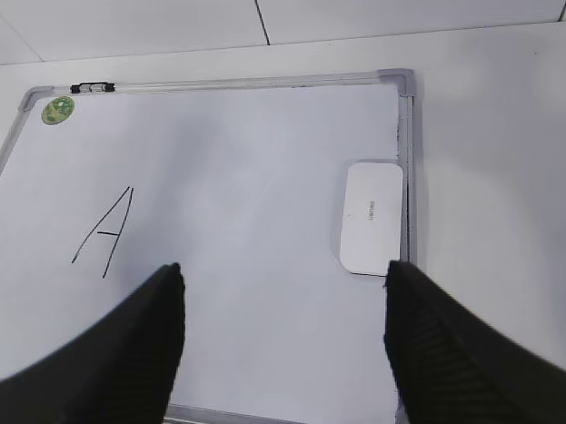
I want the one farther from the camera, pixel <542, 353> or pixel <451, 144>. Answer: Pixel <451, 144>
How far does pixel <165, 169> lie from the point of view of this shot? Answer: 0.613 m
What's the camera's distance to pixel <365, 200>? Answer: 0.488 m
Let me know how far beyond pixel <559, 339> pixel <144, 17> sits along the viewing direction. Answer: 0.238 m
